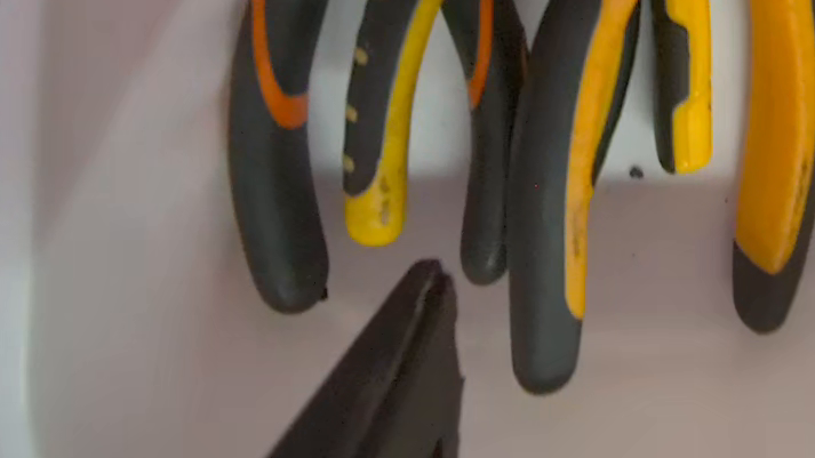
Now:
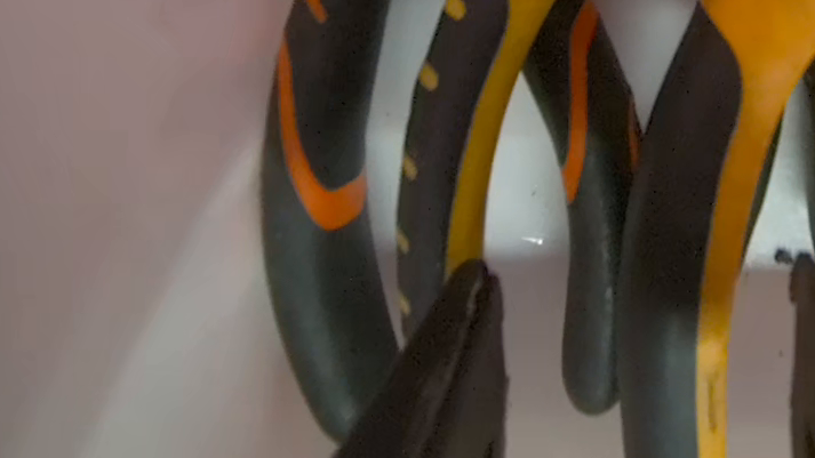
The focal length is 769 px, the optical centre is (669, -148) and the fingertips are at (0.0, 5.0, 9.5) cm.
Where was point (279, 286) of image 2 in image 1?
[237, 172]
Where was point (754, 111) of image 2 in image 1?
[611, 8]
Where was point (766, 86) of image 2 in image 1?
out of view
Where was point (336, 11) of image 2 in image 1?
out of view
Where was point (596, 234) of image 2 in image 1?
[493, 128]
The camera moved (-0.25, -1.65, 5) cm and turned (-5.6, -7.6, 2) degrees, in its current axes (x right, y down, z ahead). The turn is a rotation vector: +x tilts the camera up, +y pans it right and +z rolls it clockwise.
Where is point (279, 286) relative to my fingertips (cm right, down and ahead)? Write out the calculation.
Match in image 1: (237, 172)
Lens distortion: small
Without the rotation = (237, 172) rotated by (5.6, 7.6, -2) degrees = (383, 83)
Shift in y = 83 - 286 = -203 px
Pixels from centre = 83 - (-148) = 231 px
Depth = (focal length * move down - pixels from centre * move ahead) / shift = (769 * (-1.65) - 231 * 5) / (-203) = (-1268.85 - 1155) / (-203) = -2423.85 / (-203) = 11.9 cm
Right of the camera ~ -6.0 cm
Down from the camera ~ 6.2 cm
Offset = (right, down, depth) - fingertips = (-6.0, 6.2, 11.9) - (0.0, 5.0, 9.5) = (-6.0, 1.2, 2.4) cm
If I closed now, would that point be between the fingertips? no
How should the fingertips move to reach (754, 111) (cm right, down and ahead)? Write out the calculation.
Match in image 1: (611, 8)
Lens distortion: small
Without the rotation = (611, 8) rotated by (5.6, 7.6, -2) degrees = (717, -69)
Shift in y = -69 - 111 = -180 px
Pixels from centre = -69 - (-148) = 79 px
Depth = (focal length * move down - pixels from centre * move ahead) / shift = (769 * (-1.65) - 79 * 5) / (-180) = (-1268.85 - 395) / (-180) = -1663.85 / (-180) = 9.2 cm
Right of the camera ~ 1.0 cm
Down from the camera ~ 2.9 cm
Offset = (right, down, depth) - fingertips = (1.0, 2.9, 9.2) - (0.0, 5.0, 9.5) = (1.0, -2.1, -0.3) cm
If I closed now, would that point be between the fingertips? no
